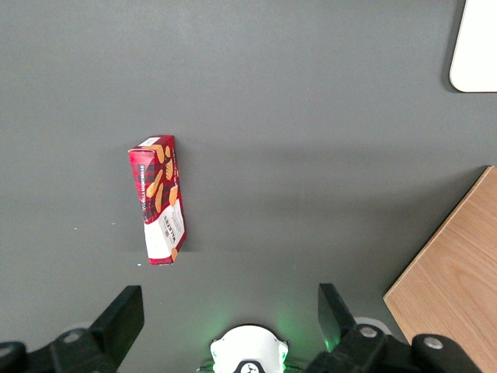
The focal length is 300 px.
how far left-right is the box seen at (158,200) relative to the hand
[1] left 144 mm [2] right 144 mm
1
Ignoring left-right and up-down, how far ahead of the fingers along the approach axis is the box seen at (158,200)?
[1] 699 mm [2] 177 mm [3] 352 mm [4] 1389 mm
3
